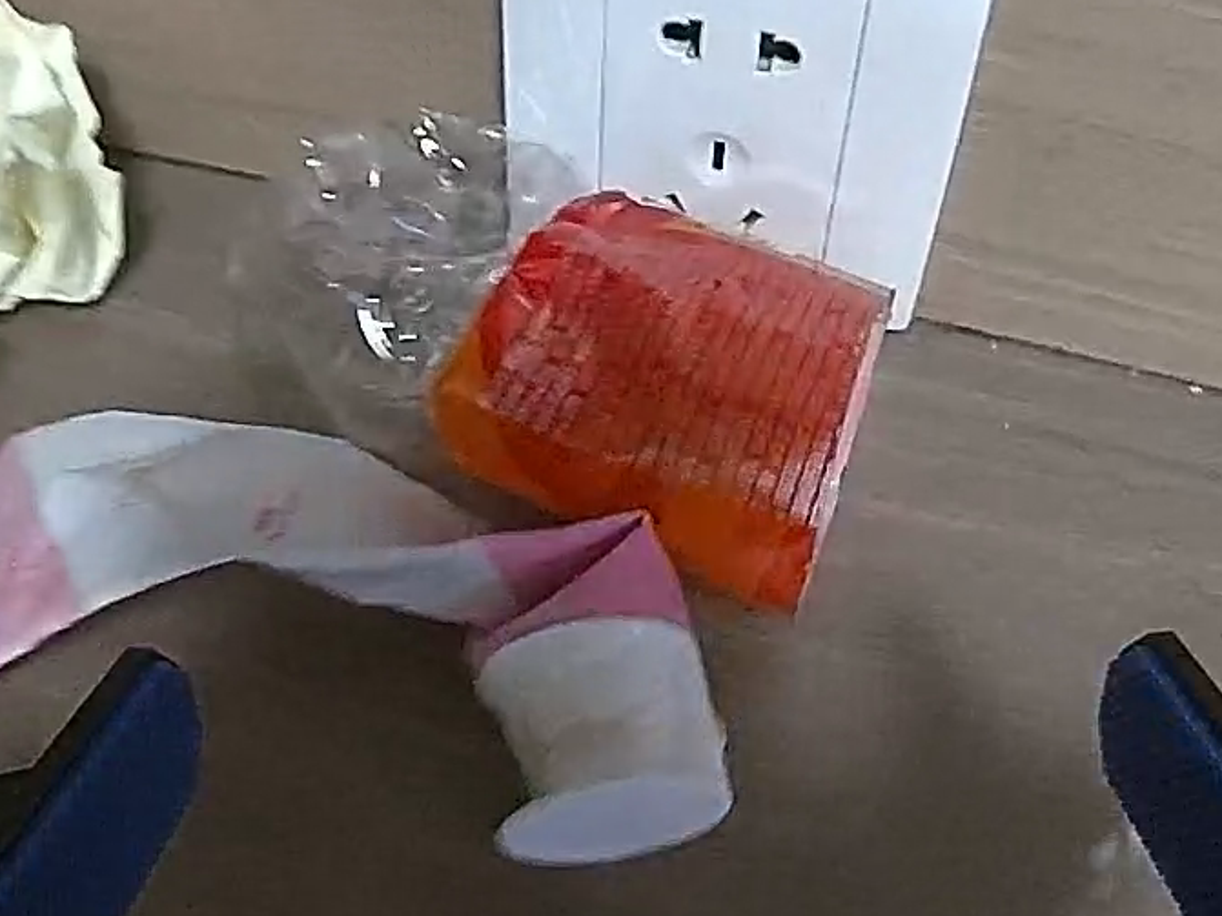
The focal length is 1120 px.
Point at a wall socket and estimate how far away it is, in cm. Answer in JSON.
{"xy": [747, 62], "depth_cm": 18.7}
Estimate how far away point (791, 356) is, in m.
0.153
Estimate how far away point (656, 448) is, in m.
0.144
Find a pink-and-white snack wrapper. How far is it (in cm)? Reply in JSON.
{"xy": [81, 516], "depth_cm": 13.9}
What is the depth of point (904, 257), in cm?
20.6
